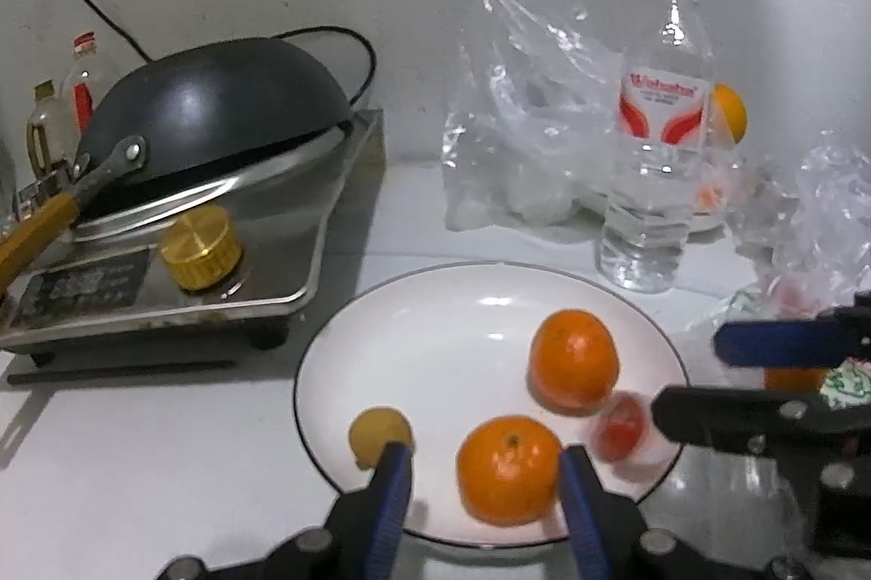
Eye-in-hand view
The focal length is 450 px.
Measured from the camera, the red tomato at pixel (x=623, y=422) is 6.5 in away.
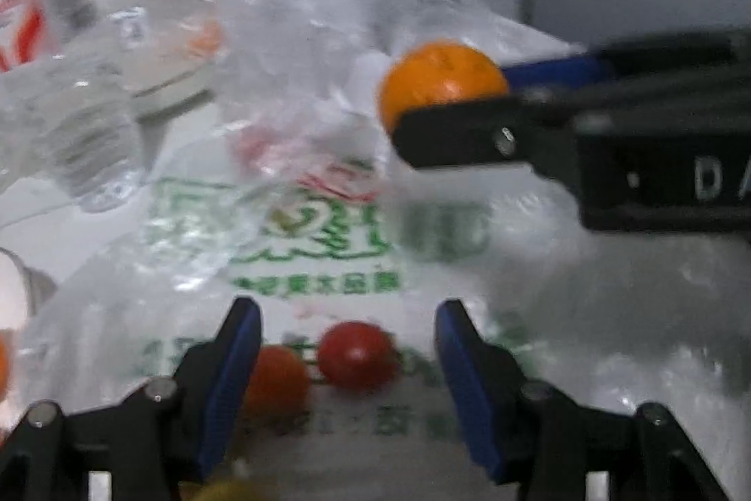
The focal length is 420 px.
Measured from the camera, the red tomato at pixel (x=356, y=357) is 5.2 in away.
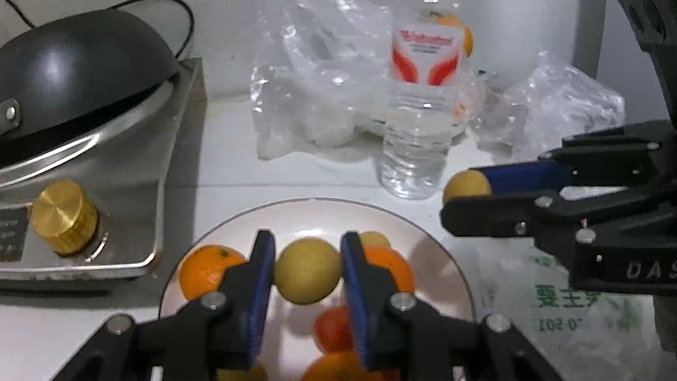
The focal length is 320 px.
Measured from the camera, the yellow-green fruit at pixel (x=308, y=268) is 4.1 in away.
